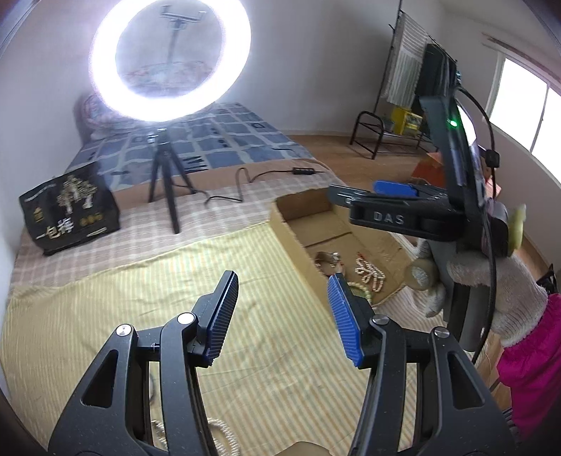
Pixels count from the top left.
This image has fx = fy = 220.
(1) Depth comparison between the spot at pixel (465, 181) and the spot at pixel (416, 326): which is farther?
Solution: the spot at pixel (416, 326)
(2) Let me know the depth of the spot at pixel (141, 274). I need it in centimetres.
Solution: 30.9 cm
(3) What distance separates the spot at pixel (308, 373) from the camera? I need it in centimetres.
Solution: 24.4 cm
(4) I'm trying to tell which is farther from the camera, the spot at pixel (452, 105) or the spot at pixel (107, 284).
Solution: the spot at pixel (107, 284)
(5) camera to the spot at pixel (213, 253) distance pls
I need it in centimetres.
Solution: 36.9 cm
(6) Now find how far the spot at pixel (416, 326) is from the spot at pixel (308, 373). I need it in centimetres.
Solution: 21.3 cm
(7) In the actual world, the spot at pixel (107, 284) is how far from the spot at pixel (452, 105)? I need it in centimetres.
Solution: 47.9 cm
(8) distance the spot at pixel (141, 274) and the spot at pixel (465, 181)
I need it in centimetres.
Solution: 42.3 cm
